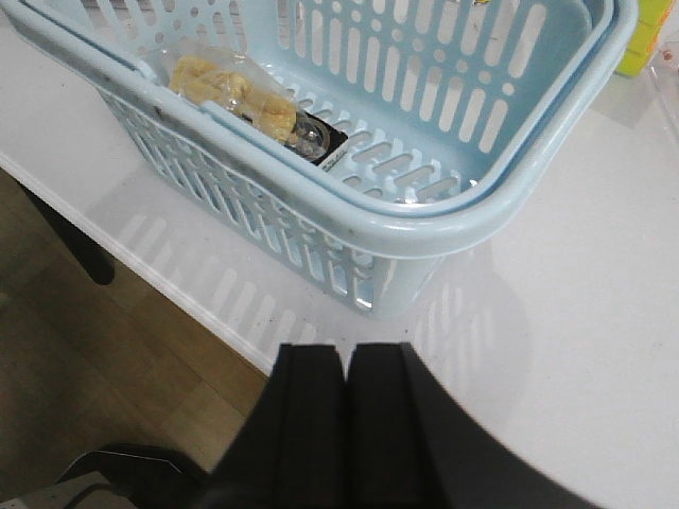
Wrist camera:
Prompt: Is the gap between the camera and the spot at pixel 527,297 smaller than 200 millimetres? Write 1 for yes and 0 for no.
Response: 0

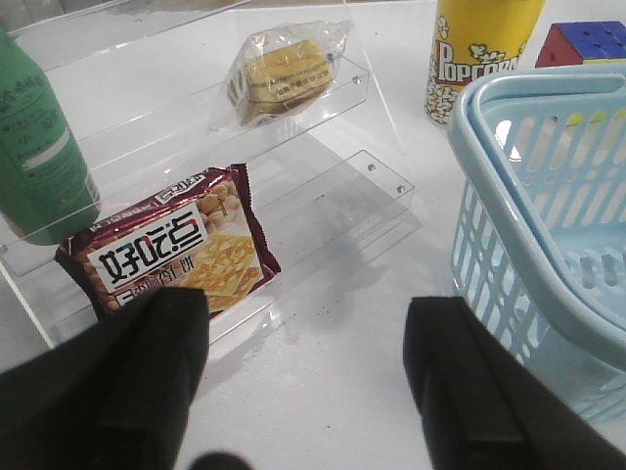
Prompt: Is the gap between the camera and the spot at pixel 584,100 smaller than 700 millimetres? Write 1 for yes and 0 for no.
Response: 1

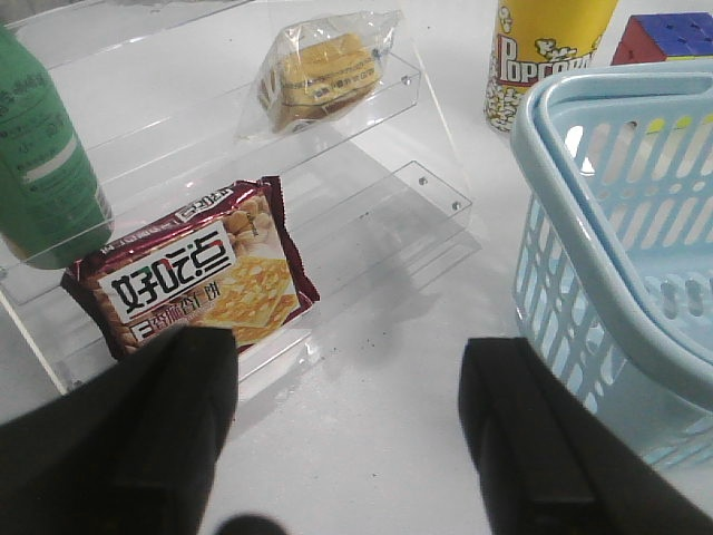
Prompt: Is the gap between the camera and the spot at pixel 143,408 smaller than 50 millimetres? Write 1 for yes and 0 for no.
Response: 0

